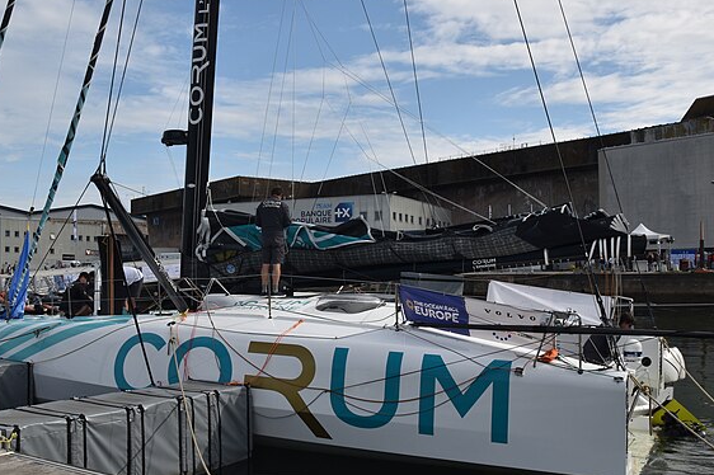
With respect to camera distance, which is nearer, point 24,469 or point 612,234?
point 24,469

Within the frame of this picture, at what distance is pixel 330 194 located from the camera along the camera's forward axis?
50476 mm

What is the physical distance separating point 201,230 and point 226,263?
0.53 meters

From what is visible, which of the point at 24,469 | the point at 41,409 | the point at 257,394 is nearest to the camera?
the point at 24,469

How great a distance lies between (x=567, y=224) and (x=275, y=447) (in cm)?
372

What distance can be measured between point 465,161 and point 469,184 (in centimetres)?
209

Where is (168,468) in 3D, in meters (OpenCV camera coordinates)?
(-1.69, 2.07, 6.55)

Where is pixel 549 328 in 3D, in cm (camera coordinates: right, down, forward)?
(159, 75, 627)

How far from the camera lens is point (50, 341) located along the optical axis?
30.0 ft

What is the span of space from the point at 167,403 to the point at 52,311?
24.6ft

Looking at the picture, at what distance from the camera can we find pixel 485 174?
1855 inches

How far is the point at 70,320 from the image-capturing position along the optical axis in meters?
9.45

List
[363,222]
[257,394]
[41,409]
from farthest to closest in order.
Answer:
1. [363,222]
2. [257,394]
3. [41,409]

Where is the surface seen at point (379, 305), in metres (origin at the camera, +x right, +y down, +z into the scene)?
(0.26, 0.80, 8.71)

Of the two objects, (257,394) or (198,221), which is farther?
(198,221)

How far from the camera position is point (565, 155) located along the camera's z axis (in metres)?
45.6

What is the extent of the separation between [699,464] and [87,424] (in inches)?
253

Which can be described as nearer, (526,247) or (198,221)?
(526,247)

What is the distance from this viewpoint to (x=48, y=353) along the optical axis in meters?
9.10

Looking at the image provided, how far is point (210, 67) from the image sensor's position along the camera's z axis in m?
9.69

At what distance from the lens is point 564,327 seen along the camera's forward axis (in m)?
6.29

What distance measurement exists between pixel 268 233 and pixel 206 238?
1.05 m

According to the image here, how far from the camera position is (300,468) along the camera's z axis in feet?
24.1
